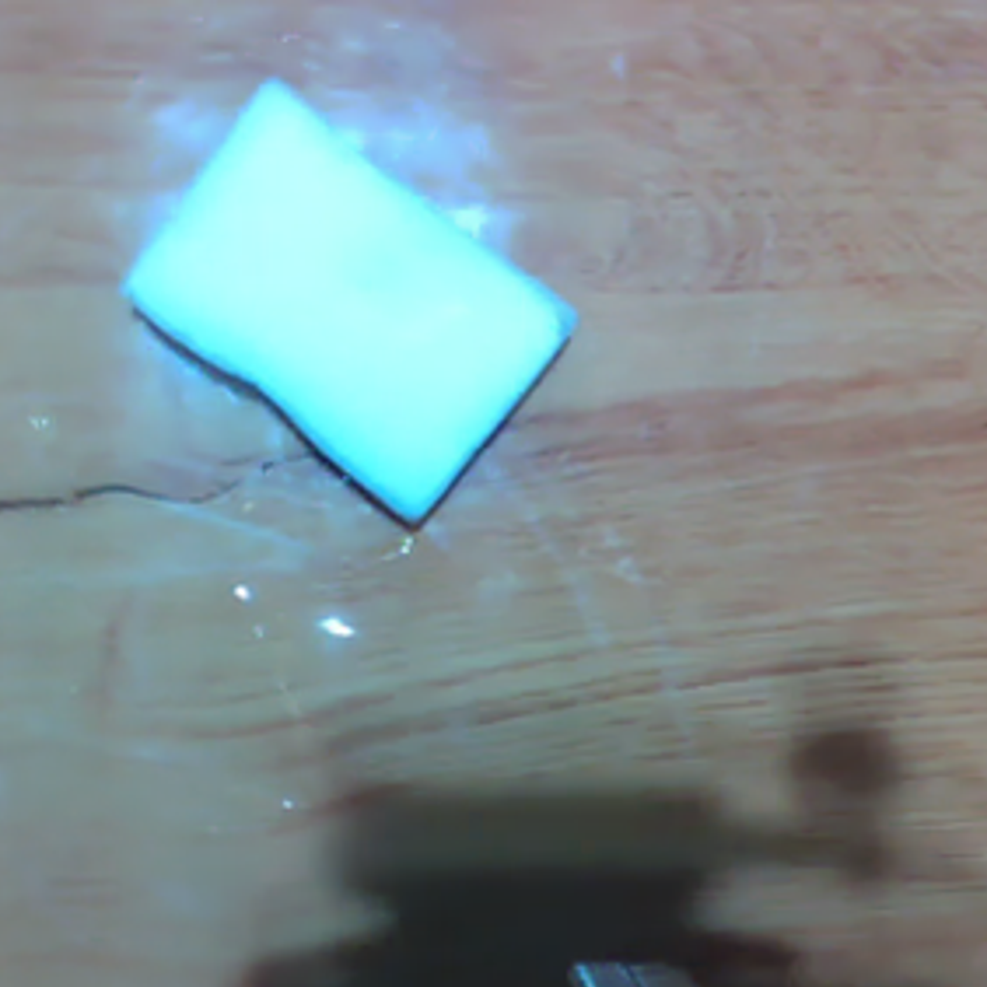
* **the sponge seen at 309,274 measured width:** 6.0 cm
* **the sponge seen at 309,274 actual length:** 9.4 cm
